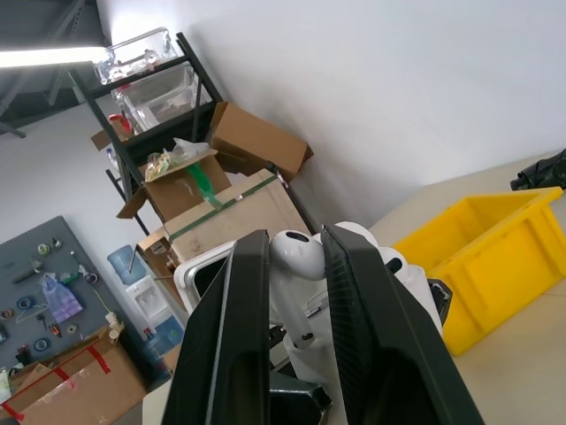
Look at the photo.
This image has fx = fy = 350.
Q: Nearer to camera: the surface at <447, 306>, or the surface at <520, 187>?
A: It's the surface at <447, 306>.
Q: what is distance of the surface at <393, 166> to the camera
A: Roughly 98.6 centimeters.
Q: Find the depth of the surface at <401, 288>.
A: Roughly 6.8 centimeters from the viewpoint.
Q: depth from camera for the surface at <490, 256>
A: That's 31.5 centimeters.
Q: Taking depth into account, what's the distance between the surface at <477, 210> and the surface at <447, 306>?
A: Just about 37.2 centimeters.
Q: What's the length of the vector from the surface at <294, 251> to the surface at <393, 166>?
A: About 95.8 centimeters apart.
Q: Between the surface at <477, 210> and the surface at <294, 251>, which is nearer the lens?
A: The closer one is the surface at <294, 251>.
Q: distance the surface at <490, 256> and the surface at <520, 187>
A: Straight line: 29.2 centimeters.
